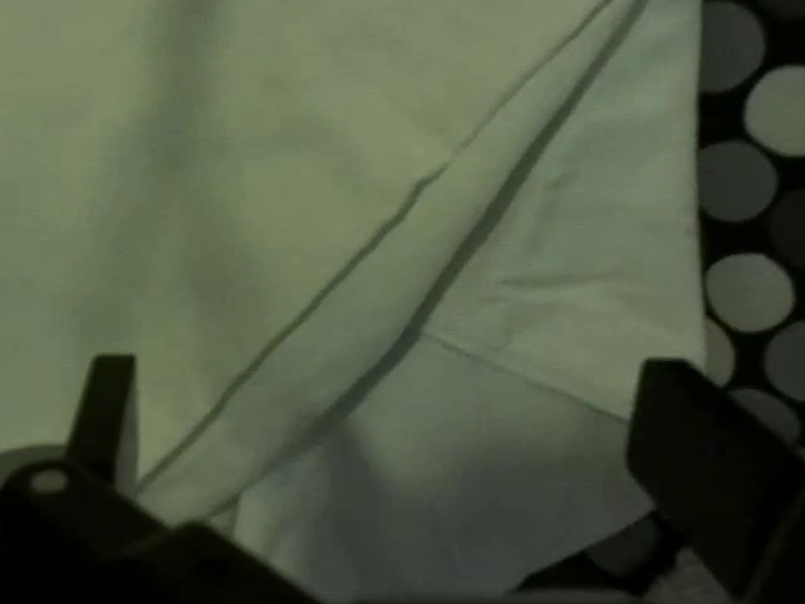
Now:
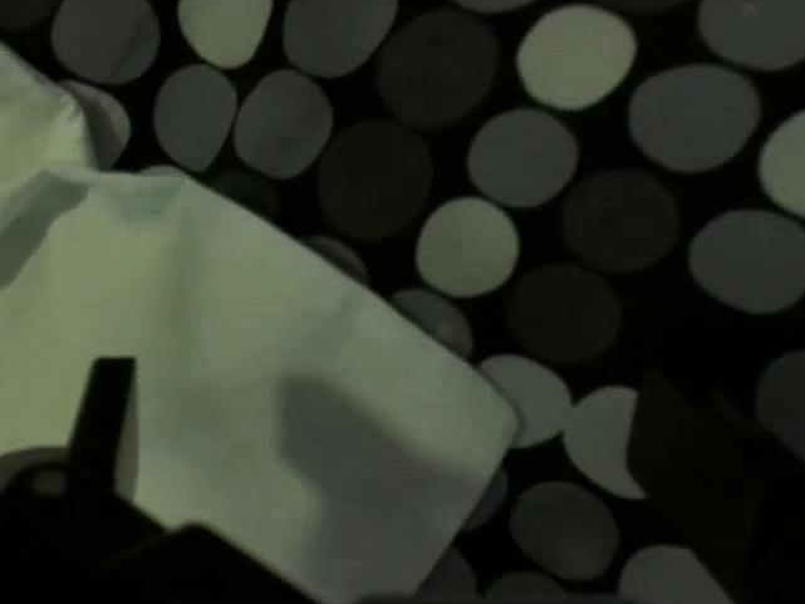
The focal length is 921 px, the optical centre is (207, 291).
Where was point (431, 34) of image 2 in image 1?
out of view
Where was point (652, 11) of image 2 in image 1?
out of view
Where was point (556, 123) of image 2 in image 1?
out of view
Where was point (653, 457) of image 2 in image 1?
on the gripper
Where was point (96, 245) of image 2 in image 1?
out of view
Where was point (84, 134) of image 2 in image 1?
out of view
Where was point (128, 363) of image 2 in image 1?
on the gripper
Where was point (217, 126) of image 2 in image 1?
out of view
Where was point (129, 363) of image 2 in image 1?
on the gripper
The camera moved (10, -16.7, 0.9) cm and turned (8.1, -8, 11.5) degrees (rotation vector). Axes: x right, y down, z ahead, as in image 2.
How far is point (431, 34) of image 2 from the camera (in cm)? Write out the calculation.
In image 1: out of view, so can't triangulate
Depth ≈ 20.9 cm
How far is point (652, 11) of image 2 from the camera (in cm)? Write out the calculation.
In image 1: out of view, so can't triangulate
Depth ≈ 18.8 cm
